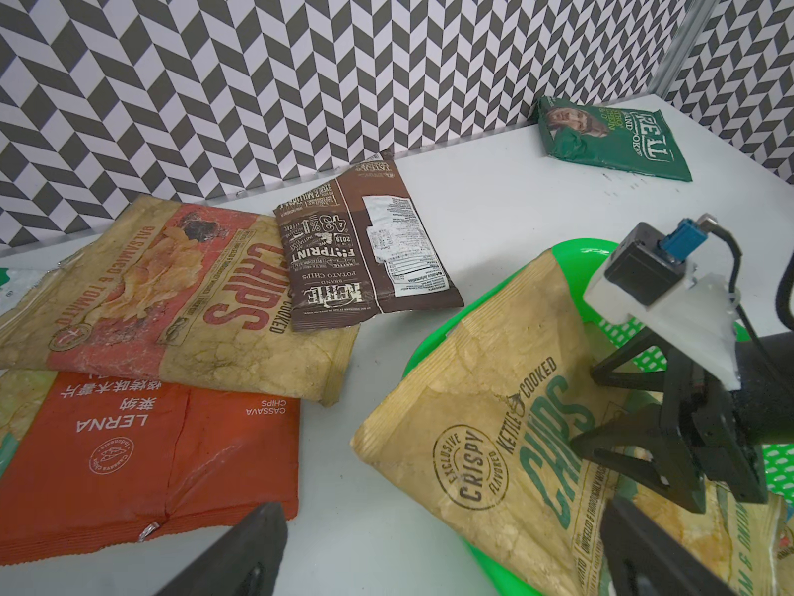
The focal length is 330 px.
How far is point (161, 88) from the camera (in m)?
0.34
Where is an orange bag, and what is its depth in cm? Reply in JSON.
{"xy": [139, 460], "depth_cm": 24.1}
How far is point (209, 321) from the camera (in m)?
0.28
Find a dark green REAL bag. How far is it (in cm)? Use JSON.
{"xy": [609, 137], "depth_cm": 54.4}
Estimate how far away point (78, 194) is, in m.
0.36
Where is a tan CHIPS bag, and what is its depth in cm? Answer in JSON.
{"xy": [168, 303], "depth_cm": 29.5}
